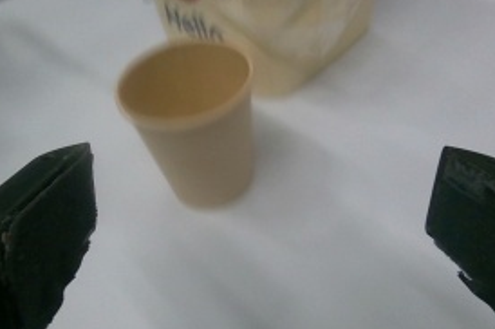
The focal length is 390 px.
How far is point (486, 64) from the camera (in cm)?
28.9
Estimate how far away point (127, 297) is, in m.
0.212
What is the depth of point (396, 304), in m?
0.187
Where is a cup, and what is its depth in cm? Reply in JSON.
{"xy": [190, 132], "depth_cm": 18.2}
